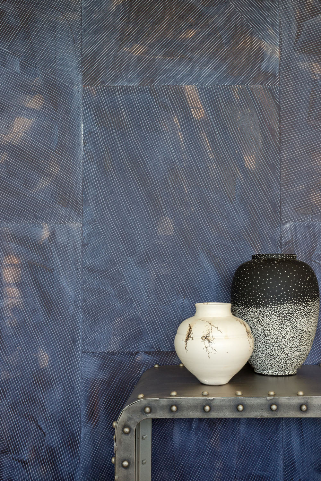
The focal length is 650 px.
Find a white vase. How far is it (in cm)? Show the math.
Position in the image: (213, 343)
Edges: (211, 302), (216, 384)
Apparent span = sqrt((216 - 211)**2 + (384 - 302)**2) = 82 px
True span ~ 24.2 cm
Distance from the camera = focal length * true span / apparent span = 650 * 24.2 / 82 = 191.8 cm
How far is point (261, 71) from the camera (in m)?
2.346
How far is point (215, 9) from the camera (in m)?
2.367
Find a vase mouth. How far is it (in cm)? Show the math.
Position in the image: (273, 256)
Edges: (251, 256), (296, 256)
Apparent span = 296 - 251 = 45 px
True span ~ 14.5 cm
Distance from the camera = focal length * true span / apparent span = 650 * 14.5 / 45 = 209.4 cm
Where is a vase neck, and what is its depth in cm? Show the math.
Position in the image: (213, 309)
Edges: (195, 308), (230, 309)
Apparent span = sqrt((230 - 195)**2 + (309 - 308)**2) = 35 px
True span ~ 10.3 cm
Distance from the camera = focal length * true span / apparent span = 650 * 10.3 / 35 = 191.3 cm
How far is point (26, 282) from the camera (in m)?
2.337
